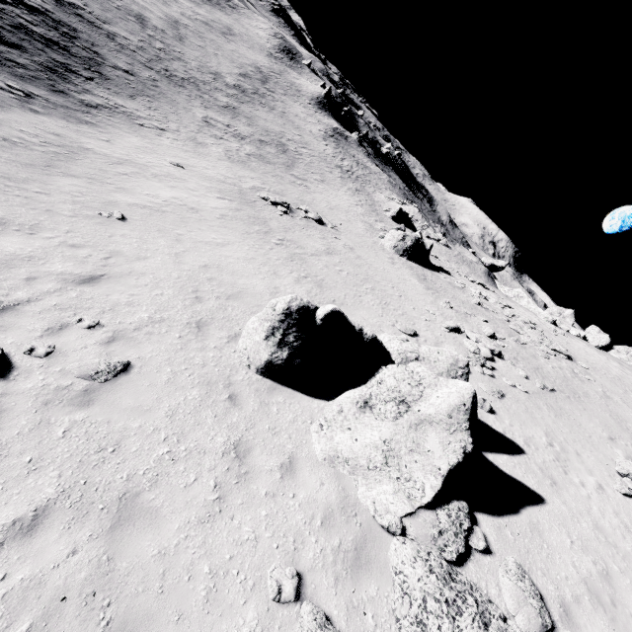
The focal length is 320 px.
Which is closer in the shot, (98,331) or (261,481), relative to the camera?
(261,481)

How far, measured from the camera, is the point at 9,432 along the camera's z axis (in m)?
5.31

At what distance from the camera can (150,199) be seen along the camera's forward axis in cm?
1540

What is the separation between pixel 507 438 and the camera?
34.3 feet

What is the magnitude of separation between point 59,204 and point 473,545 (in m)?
16.2

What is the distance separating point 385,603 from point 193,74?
59.3 meters

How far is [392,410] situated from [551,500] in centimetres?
542

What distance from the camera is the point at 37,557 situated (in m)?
4.30

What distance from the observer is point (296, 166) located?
151 ft

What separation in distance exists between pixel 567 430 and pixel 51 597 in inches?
618

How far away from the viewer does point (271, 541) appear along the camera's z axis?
553cm

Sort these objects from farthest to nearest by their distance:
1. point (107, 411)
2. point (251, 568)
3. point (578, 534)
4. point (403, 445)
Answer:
point (578, 534)
point (403, 445)
point (107, 411)
point (251, 568)

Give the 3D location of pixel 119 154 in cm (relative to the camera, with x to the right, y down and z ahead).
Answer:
(-1137, -936, 1833)

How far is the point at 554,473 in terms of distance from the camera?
32.1 ft

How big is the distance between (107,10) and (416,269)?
49.6 meters

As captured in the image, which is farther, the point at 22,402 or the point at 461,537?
the point at 461,537

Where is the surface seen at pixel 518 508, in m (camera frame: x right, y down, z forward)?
(5.22, 4.94, 8.12)

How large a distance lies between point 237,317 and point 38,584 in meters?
7.33

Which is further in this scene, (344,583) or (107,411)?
(107,411)

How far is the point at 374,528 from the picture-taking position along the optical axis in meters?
6.38

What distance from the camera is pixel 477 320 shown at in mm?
20844

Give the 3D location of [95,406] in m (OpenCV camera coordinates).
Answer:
(-4.35, 1.78, 6.23)

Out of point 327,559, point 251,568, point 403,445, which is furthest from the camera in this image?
point 403,445
